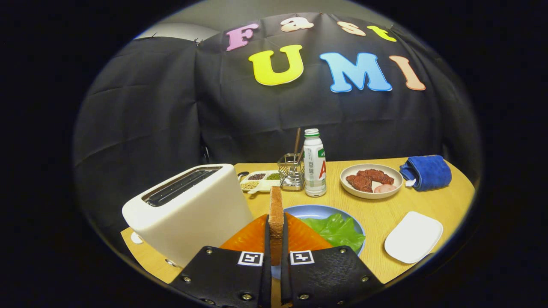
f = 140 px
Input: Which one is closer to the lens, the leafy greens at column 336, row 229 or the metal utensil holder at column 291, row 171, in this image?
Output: The leafy greens, it seems.
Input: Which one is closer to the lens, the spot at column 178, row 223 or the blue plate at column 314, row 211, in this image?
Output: The spot at column 178, row 223, it seems.
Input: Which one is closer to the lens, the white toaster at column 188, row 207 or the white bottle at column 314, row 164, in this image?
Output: The white toaster, it seems.
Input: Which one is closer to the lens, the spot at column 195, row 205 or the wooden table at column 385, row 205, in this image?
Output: The spot at column 195, row 205, it seems.
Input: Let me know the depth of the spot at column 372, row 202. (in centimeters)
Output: Depth: 27.4 cm.
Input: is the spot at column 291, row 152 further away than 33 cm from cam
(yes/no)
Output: yes
